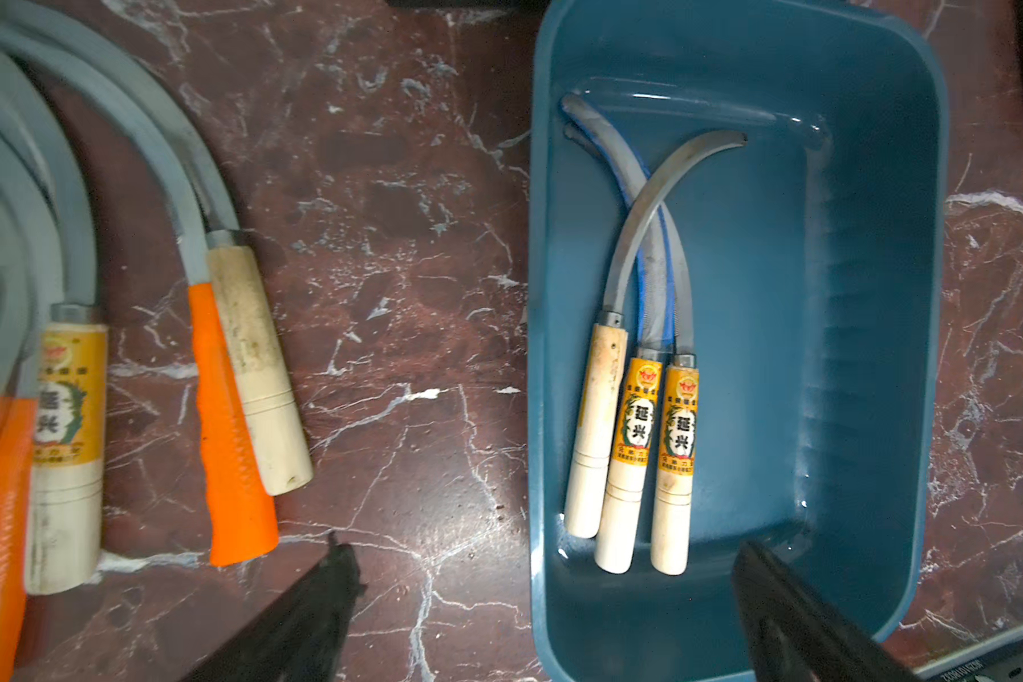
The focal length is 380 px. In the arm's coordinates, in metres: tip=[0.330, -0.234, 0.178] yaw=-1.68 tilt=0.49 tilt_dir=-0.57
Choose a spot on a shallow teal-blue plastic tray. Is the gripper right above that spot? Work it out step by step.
Shallow teal-blue plastic tray: pixel (807, 217)
Where the gripper would land: (489, 414)
Error right in the picture ≈ 0.238 m
Error up in the picture ≈ 0.132 m
Picture right, in the arm's axes = (cos(yaw), sin(yaw)) = (cos(-1.68), sin(-1.68)) = (-0.109, -0.994)
Picture up, in the arm's axes = (-sin(yaw), cos(yaw)) = (0.994, -0.109)
Move = error right × picture right + error up × picture up = 0.238 × (-0.109, -0.994) + 0.132 × (0.994, -0.109) = (0.105, -0.251) m
Target = tip + move = (0.330, -0.234) + (0.105, -0.251) = (0.435, -0.485) m
Distance to move = √(0.105² + (-0.251)²) = 0.272 m
Lined up (within 0.02 m)? 0.272 ≥ 0.02, so no
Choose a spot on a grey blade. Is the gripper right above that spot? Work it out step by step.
Grey blade: pixel (150, 143)
Where the gripper would land: (489, 414)
Error right in the picture ≈ -0.178 m
Error up in the picture ≈ 0.144 m
Picture right, in the arm's axes = (cos(yaw), sin(yaw)) = (cos(-1.68), sin(-1.68)) = (-0.109, -0.994)
Picture up, in the arm's axes = (-sin(yaw), cos(yaw)) = (0.994, -0.109)
Move = error right × picture right + error up × picture up = -0.178 × (-0.109, -0.994) + 0.144 × (0.994, -0.109) = (0.163, 0.161) m
Target = tip + move = (0.330, -0.234) + (0.163, 0.161) = (0.493, -0.073) m
Distance to move = √(0.163² + 0.161²) = 0.229 m
Lined up (within 0.02 m)? 0.229 ≥ 0.02, so no
